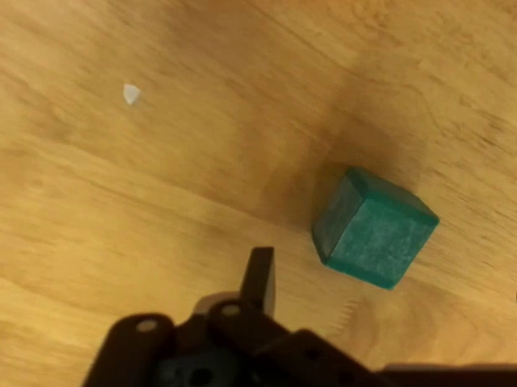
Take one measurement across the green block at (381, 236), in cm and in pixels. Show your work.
Physical size ≈ 3.8 cm
Opposite edges: (328, 204), (414, 257)
Size in the image = √((414 - 328)² + (257 - 204)²) = 101 px
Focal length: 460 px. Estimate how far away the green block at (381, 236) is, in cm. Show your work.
Depth = focal length · physical size / size in the image = 460 · 3.8 / 101 = 17.3 cm
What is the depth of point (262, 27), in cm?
14.7
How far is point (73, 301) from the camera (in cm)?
17.8
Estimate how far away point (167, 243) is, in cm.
17.5
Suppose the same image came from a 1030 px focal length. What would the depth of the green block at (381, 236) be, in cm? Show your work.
Depth = focal length · physical size / size in the image = 1030 · 3.8 / 101 = 38.8 cm
